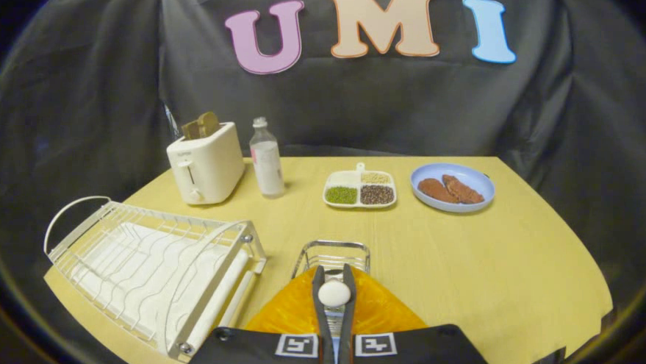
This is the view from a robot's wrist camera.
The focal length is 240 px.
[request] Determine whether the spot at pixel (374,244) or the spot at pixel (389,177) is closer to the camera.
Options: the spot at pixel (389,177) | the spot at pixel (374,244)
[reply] the spot at pixel (374,244)
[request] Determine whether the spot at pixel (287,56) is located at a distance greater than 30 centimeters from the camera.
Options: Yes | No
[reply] Yes
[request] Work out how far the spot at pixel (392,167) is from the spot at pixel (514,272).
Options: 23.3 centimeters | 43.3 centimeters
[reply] 43.3 centimeters
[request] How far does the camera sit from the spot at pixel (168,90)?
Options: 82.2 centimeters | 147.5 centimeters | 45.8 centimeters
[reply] 82.2 centimeters
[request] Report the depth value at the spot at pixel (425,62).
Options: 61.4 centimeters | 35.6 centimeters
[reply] 61.4 centimeters
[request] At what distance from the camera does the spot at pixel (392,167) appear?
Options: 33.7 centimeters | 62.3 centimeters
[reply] 62.3 centimeters
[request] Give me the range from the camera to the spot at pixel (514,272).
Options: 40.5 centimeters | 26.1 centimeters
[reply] 26.1 centimeters
